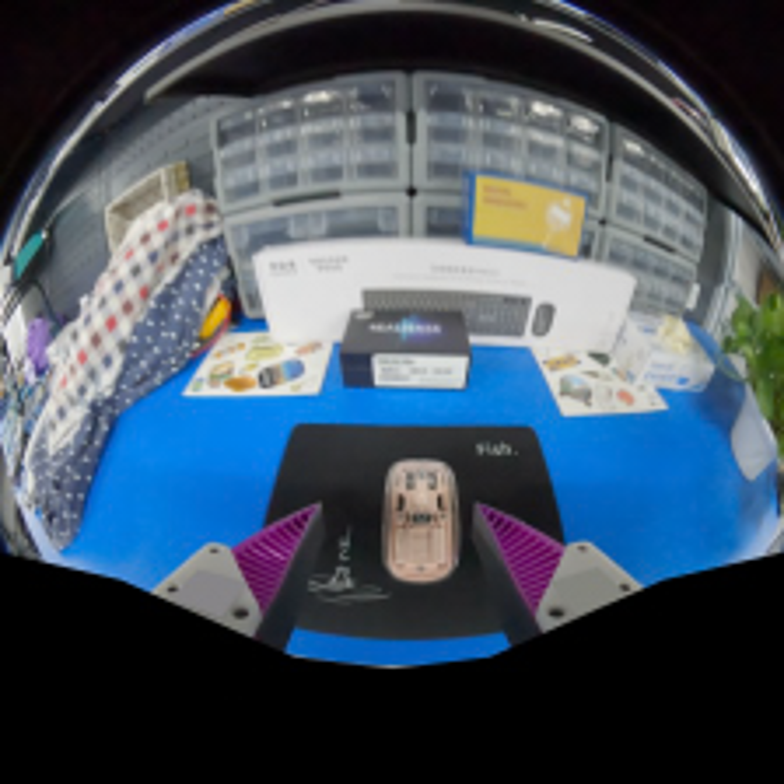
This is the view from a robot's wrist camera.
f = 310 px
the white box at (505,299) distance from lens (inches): 14.6
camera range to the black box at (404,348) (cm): 33.5
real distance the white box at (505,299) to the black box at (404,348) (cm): 15.8
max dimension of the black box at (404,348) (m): 0.140
